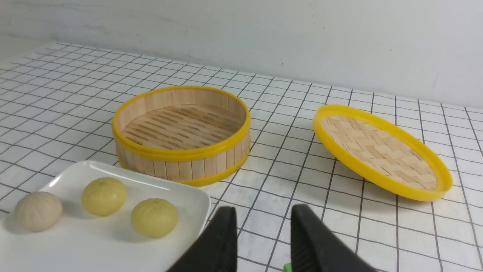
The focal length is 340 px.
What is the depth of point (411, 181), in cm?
50.7
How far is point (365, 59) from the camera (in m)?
0.770
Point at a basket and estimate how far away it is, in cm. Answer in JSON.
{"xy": [182, 125], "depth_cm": 61.0}
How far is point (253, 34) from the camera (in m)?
0.828
